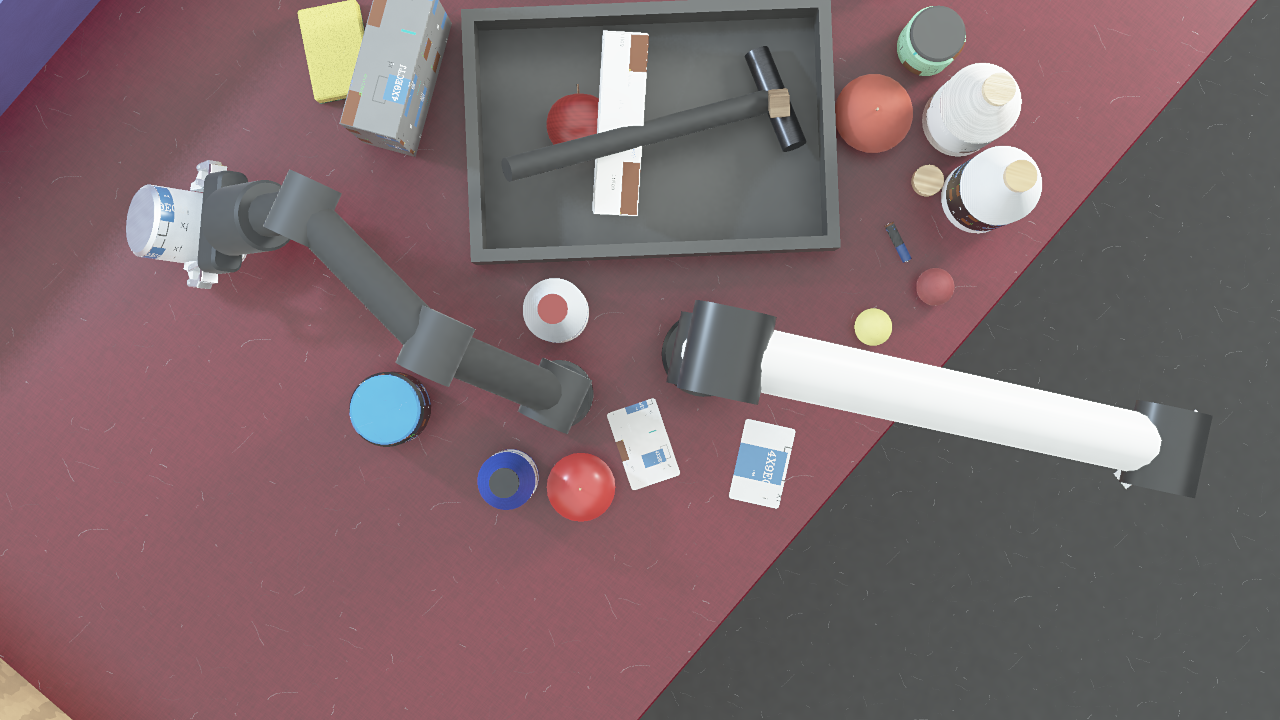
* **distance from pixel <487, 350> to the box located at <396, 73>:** 1 foot.
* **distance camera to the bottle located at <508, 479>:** 8 feet.
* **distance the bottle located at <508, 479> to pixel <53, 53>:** 2 feet.
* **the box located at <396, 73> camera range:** 8 feet.
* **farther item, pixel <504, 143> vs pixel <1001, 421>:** Pixel <504, 143>.
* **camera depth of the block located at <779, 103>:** 8 feet.
